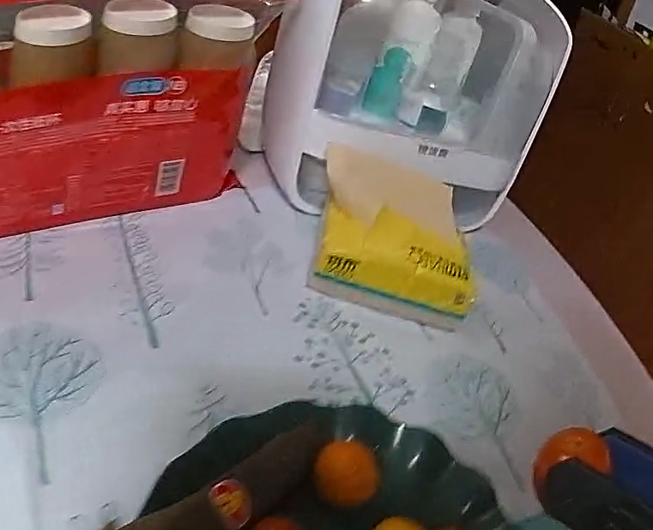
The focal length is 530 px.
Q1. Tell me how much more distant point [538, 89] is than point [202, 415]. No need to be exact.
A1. 17cm

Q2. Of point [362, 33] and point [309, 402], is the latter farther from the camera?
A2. no

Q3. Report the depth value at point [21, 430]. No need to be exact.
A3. 27cm

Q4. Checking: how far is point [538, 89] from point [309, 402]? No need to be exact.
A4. 39cm

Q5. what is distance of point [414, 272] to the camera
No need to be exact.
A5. 42cm

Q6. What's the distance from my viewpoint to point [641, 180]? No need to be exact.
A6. 167cm

